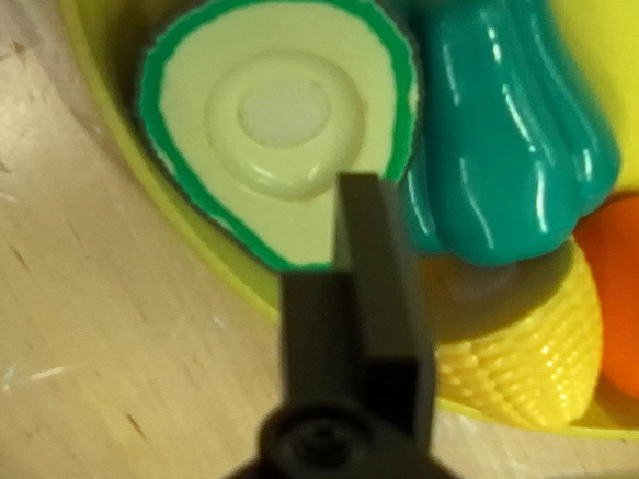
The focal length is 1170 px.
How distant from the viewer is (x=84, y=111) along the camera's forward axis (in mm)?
224

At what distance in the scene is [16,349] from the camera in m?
0.256

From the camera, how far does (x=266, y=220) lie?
0.215m

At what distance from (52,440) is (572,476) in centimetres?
13.4

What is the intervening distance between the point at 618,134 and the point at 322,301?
0.414 feet

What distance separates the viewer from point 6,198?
0.766 feet

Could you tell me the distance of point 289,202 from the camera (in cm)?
21.4

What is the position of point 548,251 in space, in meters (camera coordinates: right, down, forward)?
(0.043, 0.002, 0.223)

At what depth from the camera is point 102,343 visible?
0.847 feet

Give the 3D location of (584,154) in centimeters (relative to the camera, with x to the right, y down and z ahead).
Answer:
(4.8, -1.6, 21.6)

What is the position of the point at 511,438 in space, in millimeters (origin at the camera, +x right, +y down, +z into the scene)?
(47, 49, 289)

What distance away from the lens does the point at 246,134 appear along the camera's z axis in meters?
0.203

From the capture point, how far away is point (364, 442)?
103 mm

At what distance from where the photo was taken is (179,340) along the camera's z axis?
260 millimetres
